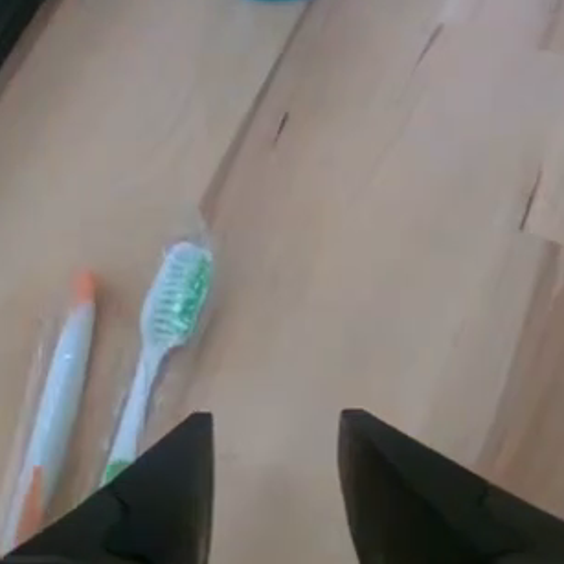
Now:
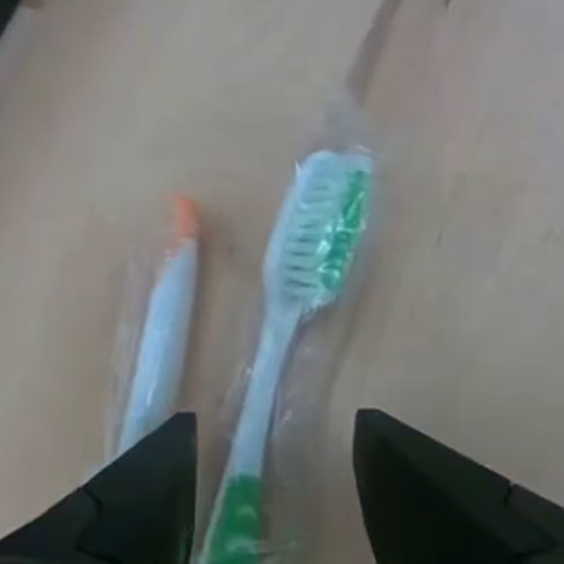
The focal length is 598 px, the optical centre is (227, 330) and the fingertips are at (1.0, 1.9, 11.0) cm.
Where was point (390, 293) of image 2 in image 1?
[223, 337]
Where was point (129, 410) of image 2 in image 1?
[41, 417]
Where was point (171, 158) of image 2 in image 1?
[76, 242]
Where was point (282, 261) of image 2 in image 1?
[151, 316]
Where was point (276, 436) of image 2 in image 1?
[145, 432]
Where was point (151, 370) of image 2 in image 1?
[57, 390]
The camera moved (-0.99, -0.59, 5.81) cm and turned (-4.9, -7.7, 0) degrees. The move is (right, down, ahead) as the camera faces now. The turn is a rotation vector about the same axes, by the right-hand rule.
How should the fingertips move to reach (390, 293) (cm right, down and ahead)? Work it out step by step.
Match in image 1: (223, 337)
Lens distortion: small
Corrected for the turn = (223, 337) rotated by (4.9, 7.7, 0) degrees = (304, 286)
Parallax in x = 304 - 390 = -86 px
Pixels from centre = 304 - 227 = 77 px
Depth = (focal length * move right - pixels from centre * move ahead) / parallax = (598 * (-0.99) - 77 * 5.81) / (-86) = (-592.02 - 447.37) / (-86) = -1039.39 / (-86) = 12.1 cm
Right of the camera = (x - centre x) * depth / focal length = (390 - 227) * 12.1 / 598 = 3.3 cm
Down from the camera = (y - centre y) * depth / focal length = (293 - 330) * 12.1 / 598 = -0.7 cm
From the fingertips = (right, down, depth) - fingertips = (3.3, -0.7, 12.1) - (1.0, 1.9, 11.0) = (2.3, -2.6, 1.1) cm
If I closed now, would that point be between the fingertips? no
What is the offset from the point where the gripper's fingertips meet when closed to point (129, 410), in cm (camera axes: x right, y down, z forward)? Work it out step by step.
Match in image 1: (41, 417)
Lens distortion: small
Corrected for the turn = (41, 417) rotated by (4.9, 7.7, 0) degrees = (127, 363)
Parallax in y = 363 - 410 = -47 px
Pixels from centre = 363 - 330 = 33 px
Depth = (focal length * move down - pixels from centre * move ahead) / parallax = (598 * (-0.59) - 33 * 5.81) / (-47) = (-352.82 - 191.73) / (-47) = -544.55 / (-47) = 11.6 cm
Right of the camera = (x - centre x) * depth / focal length = (129 - 227) * 11.6 / 598 = -1.9 cm
Down from the camera = (y - centre y) * depth / focal length = (410 - 330) * 11.6 / 598 = 1.6 cm
From the fingertips = (right, down, depth) - fingertips = (-1.9, 1.6, 11.6) - (1.0, 1.9, 11.0) = (-2.9, -0.3, 0.6) cm
If I closed now, would that point be between the fingertips? maybe
